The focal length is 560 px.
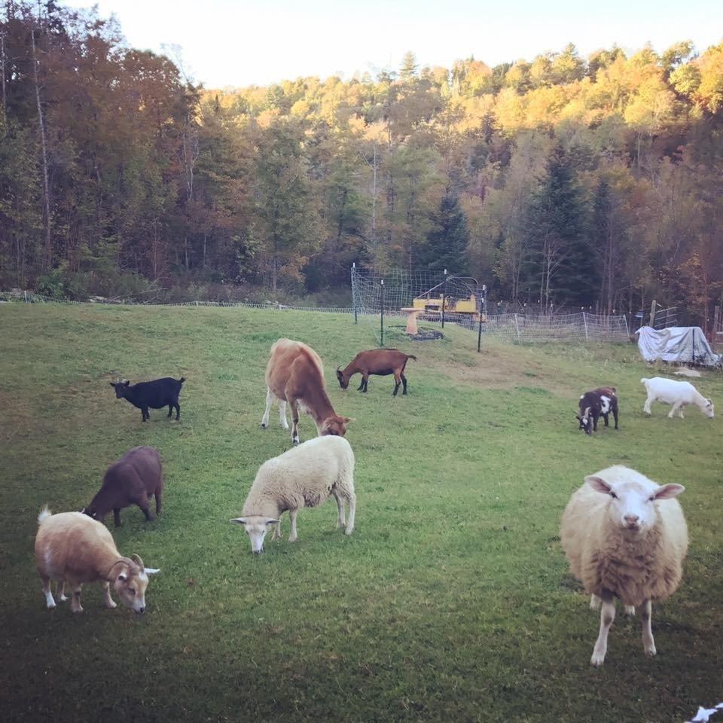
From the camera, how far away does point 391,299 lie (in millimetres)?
34688

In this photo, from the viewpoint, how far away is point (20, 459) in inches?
359

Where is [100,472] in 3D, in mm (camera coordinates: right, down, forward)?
(-4132, 1759, 8805)

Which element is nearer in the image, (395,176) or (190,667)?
(190,667)

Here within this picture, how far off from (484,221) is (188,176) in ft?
71.1

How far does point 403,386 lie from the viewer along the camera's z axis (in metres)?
15.0

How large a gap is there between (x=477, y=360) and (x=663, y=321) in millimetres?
19516

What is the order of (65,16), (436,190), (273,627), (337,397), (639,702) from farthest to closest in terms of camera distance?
(436,190) → (65,16) → (337,397) → (273,627) → (639,702)

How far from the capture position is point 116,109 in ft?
99.5

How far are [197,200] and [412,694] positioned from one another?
35.2 metres

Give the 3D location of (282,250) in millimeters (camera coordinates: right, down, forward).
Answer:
(-5264, -7430, 37188)

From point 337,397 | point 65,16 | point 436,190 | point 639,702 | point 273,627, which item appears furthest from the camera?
point 436,190

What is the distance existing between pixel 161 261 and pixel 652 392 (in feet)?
90.3

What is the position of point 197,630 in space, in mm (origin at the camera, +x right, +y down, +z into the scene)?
(-1403, 2306, 4762)

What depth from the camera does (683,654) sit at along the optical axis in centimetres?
442

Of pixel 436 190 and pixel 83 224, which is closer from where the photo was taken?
pixel 83 224

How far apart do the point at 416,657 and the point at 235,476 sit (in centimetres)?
506

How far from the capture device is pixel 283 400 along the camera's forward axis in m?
11.4

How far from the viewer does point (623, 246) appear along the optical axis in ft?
117

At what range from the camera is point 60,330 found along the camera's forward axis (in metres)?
15.9

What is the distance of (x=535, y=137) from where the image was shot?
167ft

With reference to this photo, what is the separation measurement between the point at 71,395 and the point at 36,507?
5080 mm

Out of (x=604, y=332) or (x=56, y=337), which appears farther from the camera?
(x=604, y=332)
